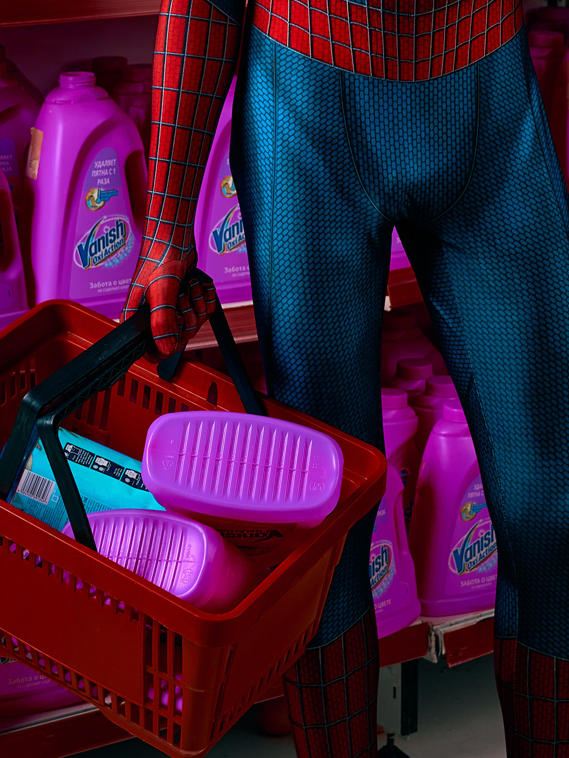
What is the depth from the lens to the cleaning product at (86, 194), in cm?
242.0
